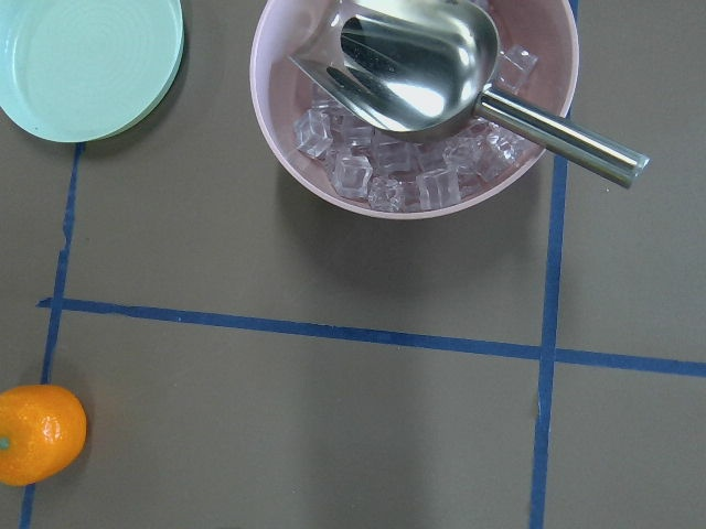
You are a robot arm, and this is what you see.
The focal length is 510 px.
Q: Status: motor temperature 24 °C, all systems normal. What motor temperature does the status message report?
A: 24 °C
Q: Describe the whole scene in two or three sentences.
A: A pink bowl of clear ice cubes with a shiny metal scoop resting in it sits on a grey surface marked with lines of blue tape. A pale mint-green dish is in the upper left, and an orange citrus fruit is at the lower left.
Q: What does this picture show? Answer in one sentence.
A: It shows a top-down view of a grey, blue-taped surface with a pink bowl of ice cubes and a metal scoop, a pale green dish and an orange fruit.
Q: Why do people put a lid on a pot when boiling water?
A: The lid keeps the heat in, so the water boils faster.
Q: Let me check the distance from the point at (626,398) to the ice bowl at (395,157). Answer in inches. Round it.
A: 9 inches
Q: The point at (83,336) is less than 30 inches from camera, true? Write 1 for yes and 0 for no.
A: 1
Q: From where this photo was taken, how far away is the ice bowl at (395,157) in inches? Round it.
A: 14 inches
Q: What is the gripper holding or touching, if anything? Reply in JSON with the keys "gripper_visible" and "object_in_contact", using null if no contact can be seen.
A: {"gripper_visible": false, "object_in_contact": null}
